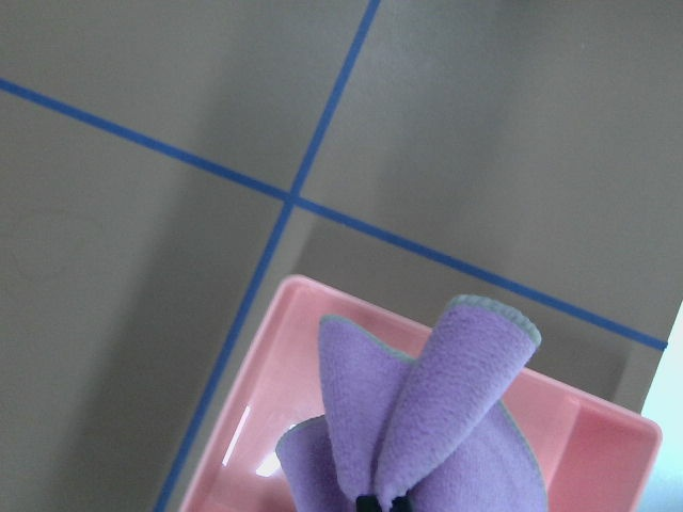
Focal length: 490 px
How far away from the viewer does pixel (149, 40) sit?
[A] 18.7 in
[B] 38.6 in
[A]
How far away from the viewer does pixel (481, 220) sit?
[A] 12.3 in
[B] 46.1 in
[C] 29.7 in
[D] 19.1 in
[D]
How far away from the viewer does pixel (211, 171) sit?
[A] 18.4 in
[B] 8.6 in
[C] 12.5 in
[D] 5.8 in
[A]
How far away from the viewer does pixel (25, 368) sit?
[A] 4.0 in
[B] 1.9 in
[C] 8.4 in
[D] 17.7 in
[D]
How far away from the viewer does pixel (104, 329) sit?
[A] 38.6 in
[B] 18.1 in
[B]
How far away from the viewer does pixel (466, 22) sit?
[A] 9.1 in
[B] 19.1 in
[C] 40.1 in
[B]
